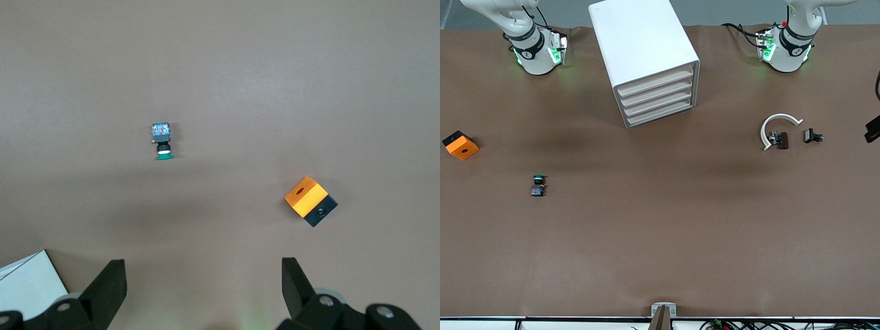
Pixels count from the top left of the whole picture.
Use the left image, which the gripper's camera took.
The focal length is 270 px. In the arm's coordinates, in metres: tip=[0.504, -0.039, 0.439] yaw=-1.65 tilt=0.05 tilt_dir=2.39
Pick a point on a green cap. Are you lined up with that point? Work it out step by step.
Green cap: at (165, 156)
Going straight down, the gripper lands at: (220, 162)
Error right in the picture ≈ -0.120 m
Error up in the picture ≈ 0.017 m
Picture right, in the arm's axes = (cos(yaw), sin(yaw)) = (cos(-1.65), sin(-1.65)) = (-0.079, -0.997)
Picture up, in the arm's axes = (-sin(yaw), cos(yaw)) = (0.997, -0.079)
Move = error right * picture right + error up * picture up = -0.120 * (-0.079, -0.997) + 0.017 * (0.997, -0.079) = (0.026, 0.118) m
New position = tip + move = (0.504, -0.039) + (0.026, 0.118) = (0.530, 0.079) m
Length of the move = sqrt(0.026^2 + 0.118^2) = 0.121 m
Lined up (within 0.02 m)? 0.121 >= 0.02, so no
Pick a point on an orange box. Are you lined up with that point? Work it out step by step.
Orange box: at (311, 200)
Going straight down, the gripper lands at: (220, 162)
Error right in the picture ≈ 0.187 m
Error up in the picture ≈ -0.069 m
Picture right, in the arm's axes = (cos(yaw), sin(yaw)) = (cos(-1.65), sin(-1.65)) = (-0.079, -0.997)
Picture up, in the arm's axes = (-sin(yaw), cos(yaw)) = (0.997, -0.079)
Move = error right * picture right + error up * picture up = 0.187 * (-0.079, -0.997) + (-0.069) * (0.997, -0.079) = (-0.084, -0.181) m
New position = tip + move = (0.504, -0.039) + (-0.084, -0.181) = (0.420, -0.220) m
Length of the move = sqrt((-0.084)^2 + (-0.181)^2) = 0.200 m
Lined up (within 0.02 m)? 0.200 >= 0.02, so no
